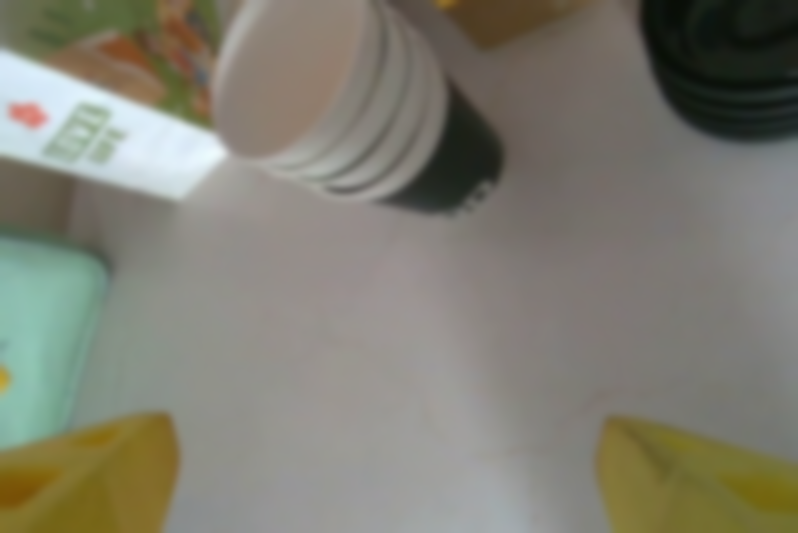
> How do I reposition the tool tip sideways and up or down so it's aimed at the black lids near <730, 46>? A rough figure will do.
14 cm to the right; 5 cm up
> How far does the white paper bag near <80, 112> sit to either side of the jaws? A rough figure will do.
23 cm to the left
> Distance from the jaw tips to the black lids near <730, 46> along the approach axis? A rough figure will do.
approximately 16 cm
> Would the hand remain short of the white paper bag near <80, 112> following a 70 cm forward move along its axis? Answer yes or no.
no
